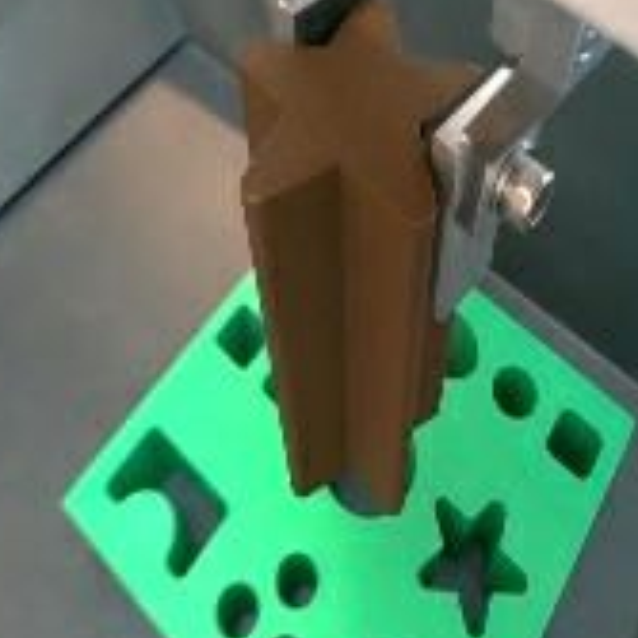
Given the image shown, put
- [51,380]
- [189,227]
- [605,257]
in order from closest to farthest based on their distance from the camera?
[605,257], [51,380], [189,227]

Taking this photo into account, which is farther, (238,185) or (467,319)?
(238,185)

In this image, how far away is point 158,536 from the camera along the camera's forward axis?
31.8 cm

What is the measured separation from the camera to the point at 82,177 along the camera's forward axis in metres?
0.49

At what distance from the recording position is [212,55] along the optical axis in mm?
547

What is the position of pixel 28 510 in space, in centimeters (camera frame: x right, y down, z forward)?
(-18.0, 8.9, 38.1)

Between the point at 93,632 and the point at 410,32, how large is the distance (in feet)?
1.13

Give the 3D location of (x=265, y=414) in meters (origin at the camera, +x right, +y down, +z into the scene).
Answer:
(-0.030, 0.041, 0.344)

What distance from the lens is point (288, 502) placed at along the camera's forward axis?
323 millimetres

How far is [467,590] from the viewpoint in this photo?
34.1 centimetres

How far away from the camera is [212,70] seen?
0.54 metres

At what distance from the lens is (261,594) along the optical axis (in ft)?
0.99

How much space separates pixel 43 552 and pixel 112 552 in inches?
3.17

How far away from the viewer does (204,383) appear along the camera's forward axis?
354 mm

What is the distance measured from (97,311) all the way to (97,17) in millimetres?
205

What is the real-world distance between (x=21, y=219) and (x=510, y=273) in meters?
0.38

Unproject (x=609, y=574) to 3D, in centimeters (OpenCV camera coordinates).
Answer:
(17.5, 11.6, 34.4)

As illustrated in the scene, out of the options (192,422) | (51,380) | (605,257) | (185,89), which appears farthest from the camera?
(185,89)

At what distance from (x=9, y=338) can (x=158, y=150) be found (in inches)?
6.25

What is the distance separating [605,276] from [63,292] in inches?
15.04

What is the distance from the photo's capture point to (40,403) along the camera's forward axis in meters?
0.41

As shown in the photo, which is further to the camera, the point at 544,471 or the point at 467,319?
the point at 467,319

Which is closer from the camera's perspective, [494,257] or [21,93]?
[494,257]
